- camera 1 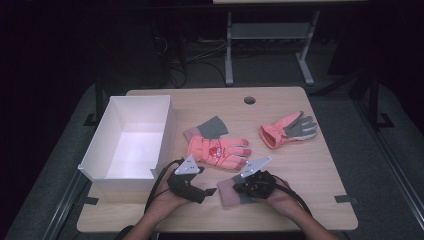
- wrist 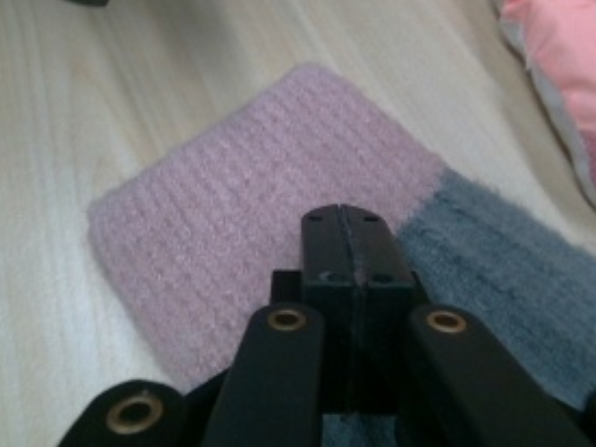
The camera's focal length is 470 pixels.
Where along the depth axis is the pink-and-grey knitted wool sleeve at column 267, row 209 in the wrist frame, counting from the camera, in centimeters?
13.1 cm
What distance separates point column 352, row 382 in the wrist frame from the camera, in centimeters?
7.8 cm
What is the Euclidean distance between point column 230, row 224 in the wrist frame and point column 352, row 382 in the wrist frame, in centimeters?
6.5 cm
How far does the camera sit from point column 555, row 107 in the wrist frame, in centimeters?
12.3 cm
